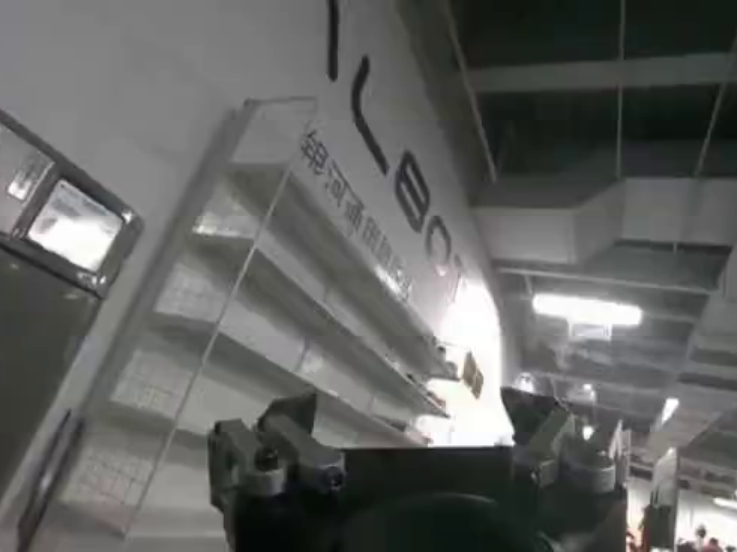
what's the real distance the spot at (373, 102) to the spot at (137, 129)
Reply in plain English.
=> Measured in 3D, the distance from the spot at (373, 102) to the spot at (137, 129) is 167 cm.
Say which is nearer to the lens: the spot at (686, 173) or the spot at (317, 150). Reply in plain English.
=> In the depth comparison of the spot at (686, 173) and the spot at (317, 150), the closer one is the spot at (317, 150).
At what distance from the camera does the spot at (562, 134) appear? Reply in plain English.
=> From the lens, the spot at (562, 134) is about 477 cm away.
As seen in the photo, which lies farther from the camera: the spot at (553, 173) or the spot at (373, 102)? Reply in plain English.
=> Measured from the camera, the farther of the spot at (553, 173) and the spot at (373, 102) is the spot at (553, 173).
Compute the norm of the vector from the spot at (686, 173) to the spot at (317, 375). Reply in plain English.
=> In the real scene, the spot at (686, 173) and the spot at (317, 375) are separated by 372 cm, point to point.
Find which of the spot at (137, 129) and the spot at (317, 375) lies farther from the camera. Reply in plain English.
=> Of the two, the spot at (137, 129) and the spot at (317, 375), the farther is the spot at (317, 375).
